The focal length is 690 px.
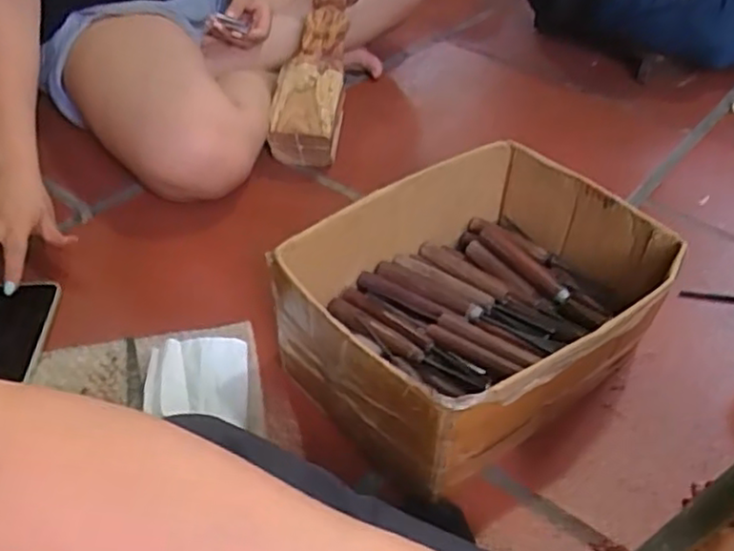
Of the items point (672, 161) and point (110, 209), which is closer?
point (110, 209)

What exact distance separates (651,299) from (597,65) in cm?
76.6

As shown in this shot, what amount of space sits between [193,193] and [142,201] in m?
0.12

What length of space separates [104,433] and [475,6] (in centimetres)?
132.4

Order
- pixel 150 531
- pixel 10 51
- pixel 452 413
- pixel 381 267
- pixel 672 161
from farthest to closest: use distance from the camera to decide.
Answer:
pixel 672 161 → pixel 10 51 → pixel 381 267 → pixel 452 413 → pixel 150 531

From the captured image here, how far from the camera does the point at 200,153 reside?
2.565 feet

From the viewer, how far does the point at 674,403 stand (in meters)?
0.68

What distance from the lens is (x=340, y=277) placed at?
0.69m

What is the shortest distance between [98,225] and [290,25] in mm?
407

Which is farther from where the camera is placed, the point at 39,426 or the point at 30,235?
the point at 30,235

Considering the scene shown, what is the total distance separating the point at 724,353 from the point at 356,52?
28.31 inches

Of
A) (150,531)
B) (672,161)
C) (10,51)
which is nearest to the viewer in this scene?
(150,531)

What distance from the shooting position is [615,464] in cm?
61.2

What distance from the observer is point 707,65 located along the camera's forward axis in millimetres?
1106

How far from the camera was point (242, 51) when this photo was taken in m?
1.03

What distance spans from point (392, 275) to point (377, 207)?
0.07 metres

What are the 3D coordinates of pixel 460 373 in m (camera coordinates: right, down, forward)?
(0.084, 0.087, 0.613)

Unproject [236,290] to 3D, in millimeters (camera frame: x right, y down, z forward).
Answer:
(-147, 17, 790)

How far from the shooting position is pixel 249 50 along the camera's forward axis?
1035 millimetres

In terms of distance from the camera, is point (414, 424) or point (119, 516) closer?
point (119, 516)

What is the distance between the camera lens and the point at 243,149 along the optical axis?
78.7 cm

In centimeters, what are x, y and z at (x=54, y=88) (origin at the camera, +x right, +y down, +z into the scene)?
(-42.3, -25.4, 96.2)

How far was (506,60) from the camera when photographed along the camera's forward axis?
1.23m
